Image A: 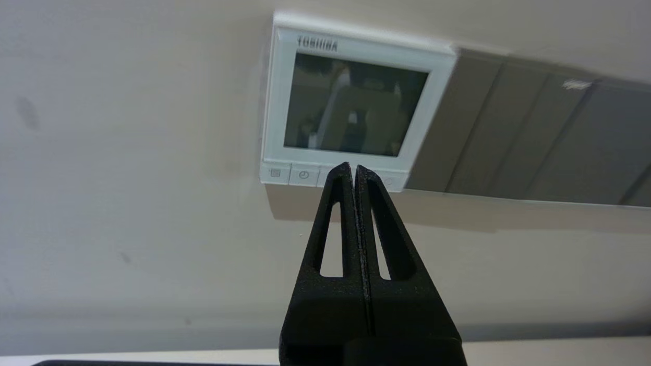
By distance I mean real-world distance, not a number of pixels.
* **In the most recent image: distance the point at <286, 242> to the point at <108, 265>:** 12 centimetres
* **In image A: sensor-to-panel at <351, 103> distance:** 16 centimetres
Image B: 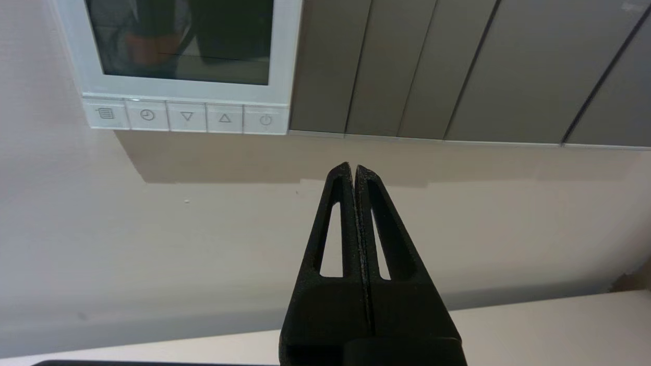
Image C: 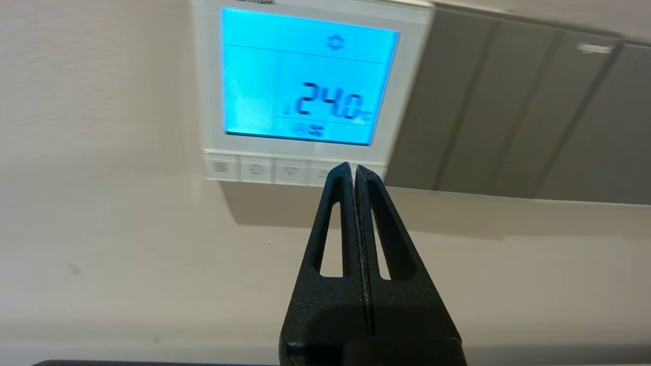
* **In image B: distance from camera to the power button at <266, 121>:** 16 centimetres
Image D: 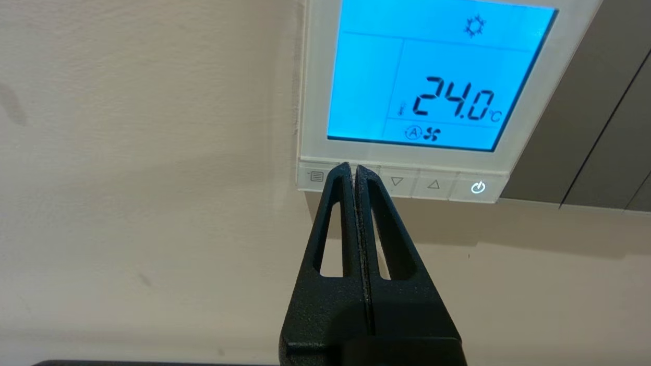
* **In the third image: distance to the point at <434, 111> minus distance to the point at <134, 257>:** -5 centimetres
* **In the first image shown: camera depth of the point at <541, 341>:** 33 centimetres
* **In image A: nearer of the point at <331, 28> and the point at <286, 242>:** the point at <331, 28>
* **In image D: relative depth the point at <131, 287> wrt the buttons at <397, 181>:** 6 centimetres
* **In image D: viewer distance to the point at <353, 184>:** 12 centimetres
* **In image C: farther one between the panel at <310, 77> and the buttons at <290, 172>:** the buttons
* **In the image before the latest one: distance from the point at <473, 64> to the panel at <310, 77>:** 7 centimetres
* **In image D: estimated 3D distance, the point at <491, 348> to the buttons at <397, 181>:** 19 centimetres
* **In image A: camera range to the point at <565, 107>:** 18 centimetres
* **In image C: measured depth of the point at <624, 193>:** 19 centimetres
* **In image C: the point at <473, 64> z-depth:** 14 centimetres
